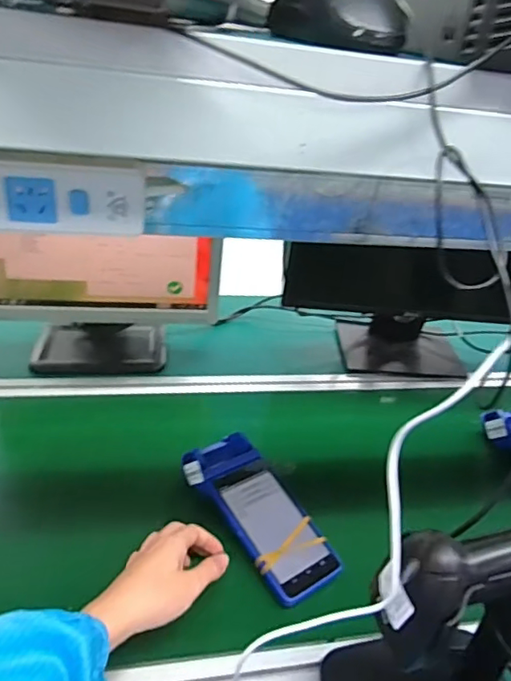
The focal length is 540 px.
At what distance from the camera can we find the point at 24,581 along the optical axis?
1053 mm

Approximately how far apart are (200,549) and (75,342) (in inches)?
18.86

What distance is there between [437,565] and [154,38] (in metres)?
0.343

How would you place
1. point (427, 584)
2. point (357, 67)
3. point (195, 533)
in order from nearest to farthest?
1. point (357, 67)
2. point (427, 584)
3. point (195, 533)

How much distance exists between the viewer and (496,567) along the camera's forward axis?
0.357m

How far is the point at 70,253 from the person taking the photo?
82.2 cm

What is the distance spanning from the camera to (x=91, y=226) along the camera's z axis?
1.379ft

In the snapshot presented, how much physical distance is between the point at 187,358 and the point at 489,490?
55.1 centimetres

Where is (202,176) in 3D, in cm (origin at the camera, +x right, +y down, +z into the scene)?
(-4.3, -13.7, 44.9)

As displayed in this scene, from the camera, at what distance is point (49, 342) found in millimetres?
917

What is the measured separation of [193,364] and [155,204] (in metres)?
0.579

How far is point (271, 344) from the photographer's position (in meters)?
1.030

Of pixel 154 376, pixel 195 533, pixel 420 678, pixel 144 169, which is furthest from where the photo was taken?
pixel 154 376

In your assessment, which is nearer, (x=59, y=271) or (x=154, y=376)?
(x=59, y=271)

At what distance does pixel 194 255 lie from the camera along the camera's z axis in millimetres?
843

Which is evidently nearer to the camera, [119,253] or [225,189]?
[225,189]

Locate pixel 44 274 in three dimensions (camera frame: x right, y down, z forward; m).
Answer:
(-0.315, -0.102, 0.832)

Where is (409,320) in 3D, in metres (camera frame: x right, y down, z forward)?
(0.281, -0.039, 0.975)

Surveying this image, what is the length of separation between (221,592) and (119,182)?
41.9cm

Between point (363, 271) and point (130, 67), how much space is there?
768 millimetres

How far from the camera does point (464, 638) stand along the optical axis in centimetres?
47.4

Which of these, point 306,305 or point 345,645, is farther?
point 306,305

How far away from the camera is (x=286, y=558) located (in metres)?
0.592
